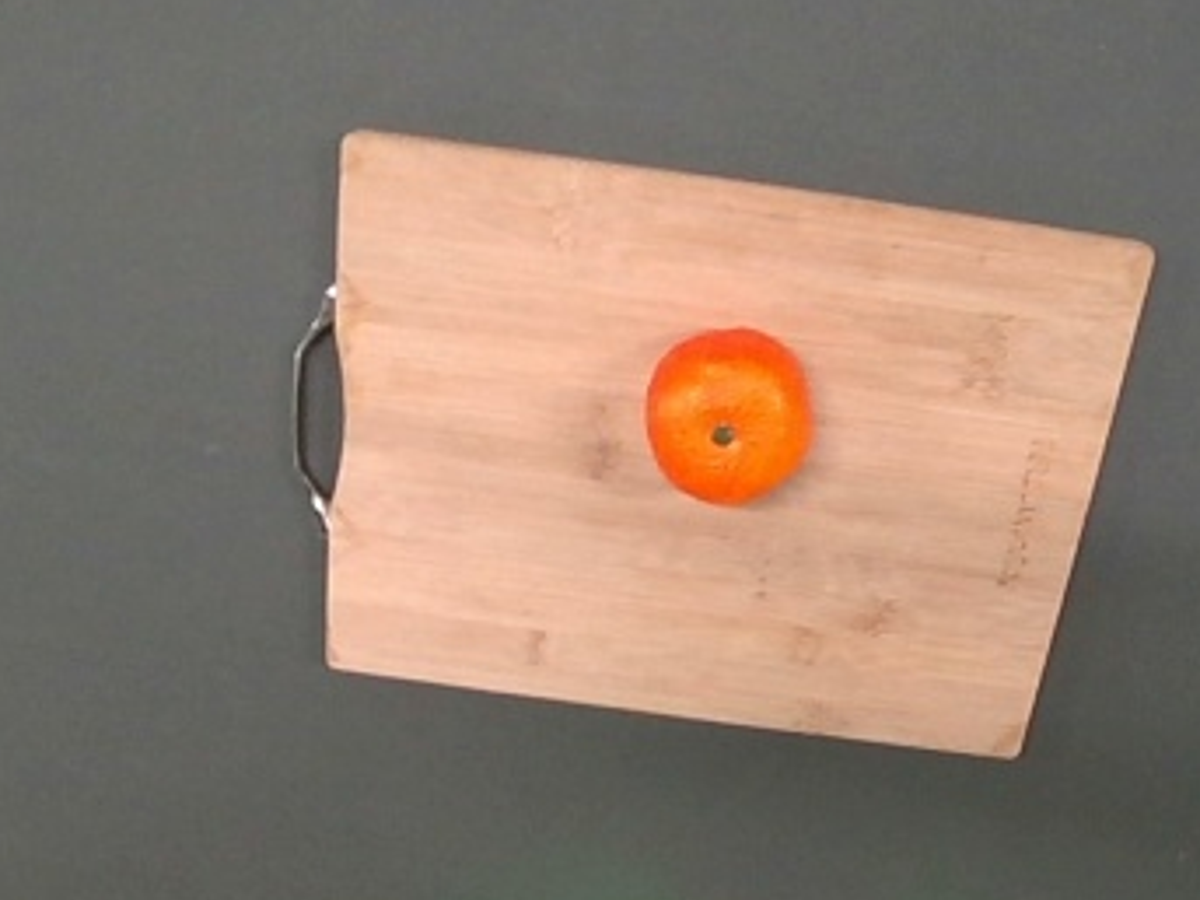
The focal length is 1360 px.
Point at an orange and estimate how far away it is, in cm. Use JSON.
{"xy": [729, 414], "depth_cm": 52.2}
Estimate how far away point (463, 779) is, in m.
0.674
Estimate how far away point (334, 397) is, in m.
0.593
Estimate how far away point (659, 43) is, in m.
0.532
